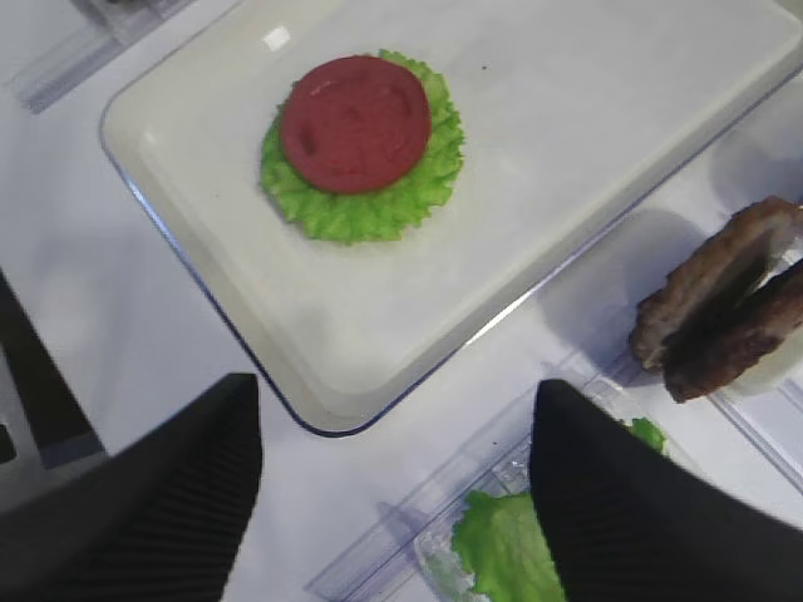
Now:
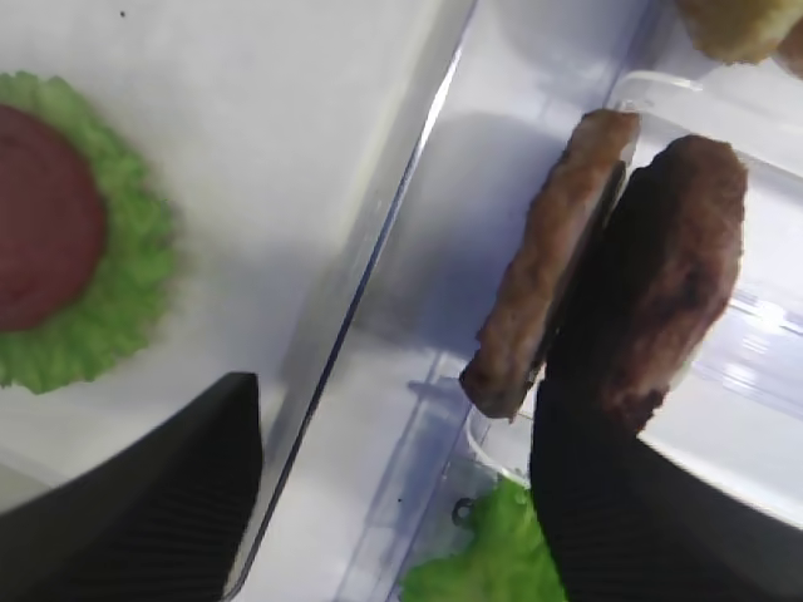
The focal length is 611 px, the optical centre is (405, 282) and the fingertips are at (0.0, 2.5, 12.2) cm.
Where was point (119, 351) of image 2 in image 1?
[379, 237]
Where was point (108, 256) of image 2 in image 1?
[407, 180]
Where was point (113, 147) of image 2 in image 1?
[450, 122]
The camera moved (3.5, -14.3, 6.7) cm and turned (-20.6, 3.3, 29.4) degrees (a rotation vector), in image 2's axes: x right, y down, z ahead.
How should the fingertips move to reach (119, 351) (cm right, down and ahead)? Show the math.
Same point in image 1: (379, 237)
Lens distortion: small
With the camera's turn undone = (379, 237) rotated by (20.6, -3.3, -29.4) degrees = (261, 40)
Parallax in y = 40 - 351 = -311 px
Pixels from centre = 40 - 282 = -242 px
Depth = (focal length × move down - pixels from centre × move ahead) / parallax = (611 × (-14.3) - (-242) × 6.7) / (-311) = (-8737.3 - (-1621.4)) / (-311) = -7115.9 / (-311) = 22.9 cm
Right of the camera = (x - centre x) × depth / focal length = (119 - 405) × 22.9 / 611 = -10.7 cm
Down from the camera = (y - centre y) × depth / focal length = (351 - 282) × 22.9 / 611 = 2.6 cm
From the fingertips = (right, down, depth) - fingertips = (-10.7, 2.6, 22.9) - (0.0, 2.5, 12.2) = (-10.7, 0.1, 10.7) cm
If I closed now, would that point be between the fingertips? no
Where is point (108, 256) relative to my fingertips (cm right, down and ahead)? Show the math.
Same point in image 1: (407, 180)
Lens distortion: small
With the camera's turn undone = (407, 180) rotated by (20.6, -3.3, -29.4) degrees = (253, -38)
Parallax in y = -38 - 256 = -294 px
Pixels from centre = -38 - 282 = -320 px
Depth = (focal length × move down - pixels from centre × move ahead) / parallax = (611 × (-14.3) - (-320) × 6.7) / (-294) = (-8737.3 - (-2144)) / (-294) = -6593.3 / (-294) = 22.4 cm
Right of the camera = (x - centre x) × depth / focal length = (108 - 405) × 22.4 / 611 = -10.9 cm
Down from the camera = (y - centre y) × depth / focal length = (256 - 282) × 22.4 / 611 = -1.0 cm
From the fingertips = (right, down, depth) - fingertips = (-10.9, -1.0, 22.4) - (0.0, 2.5, 12.2) = (-10.9, -3.5, 10.2) cm
If I closed now, would that point be between the fingertips? no
